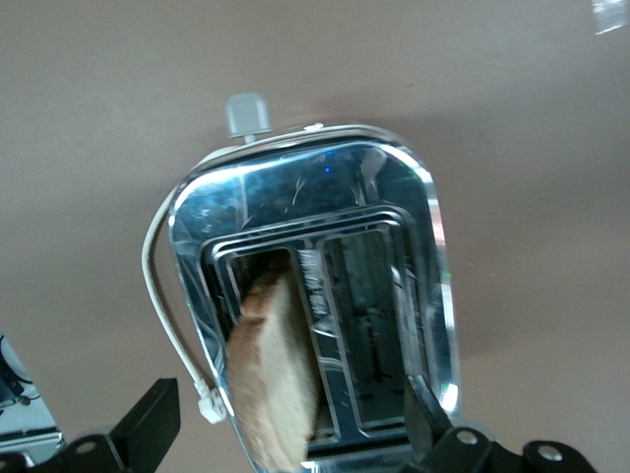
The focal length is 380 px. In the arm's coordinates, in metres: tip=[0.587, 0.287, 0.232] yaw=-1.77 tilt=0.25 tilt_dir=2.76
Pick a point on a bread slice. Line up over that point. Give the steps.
Bread slice: pixel (275, 379)
Spot straight below the gripper: (304, 316)
Error right in the image ≈ -0.014 m
Error up in the image ≈ -0.021 m
Image right, in the arm's axes = (cos(yaw), sin(yaw)) = (cos(-1.77), sin(-1.77)) = (-0.198, -0.980)
Image up, in the arm's axes = (-sin(yaw), cos(yaw)) = (0.980, -0.198)
Move = error right * image right + error up * image up = -0.014 * (-0.198, -0.980) + (-0.021) * (0.980, -0.198) = (-0.018, 0.018) m
New position = tip + move = (0.587, 0.287) + (-0.018, 0.018) = (0.569, 0.305) m
Length of the move = sqrt((-0.018)^2 + 0.018^2) = 0.025 m
Lined up before the move (within 0.02 m)? 0.025 >= 0.02, so no
